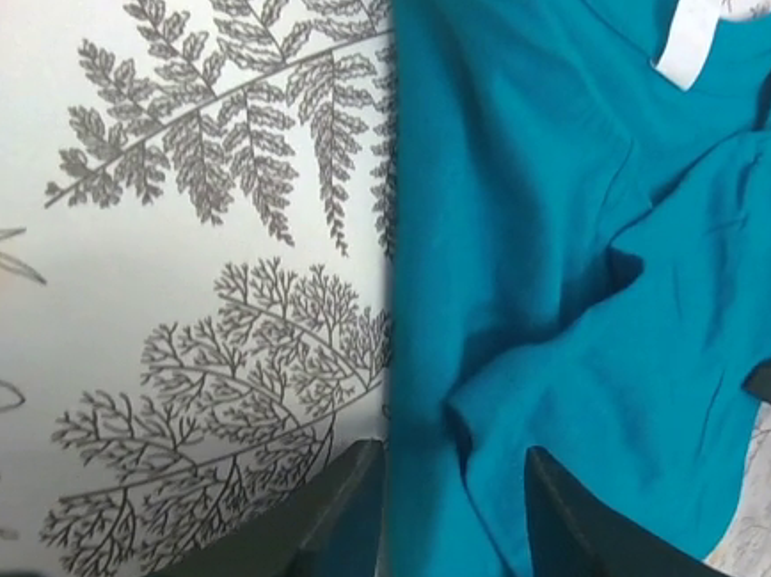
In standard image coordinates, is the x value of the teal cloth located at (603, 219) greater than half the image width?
Yes.
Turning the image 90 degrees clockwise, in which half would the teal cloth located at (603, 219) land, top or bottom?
Bottom.
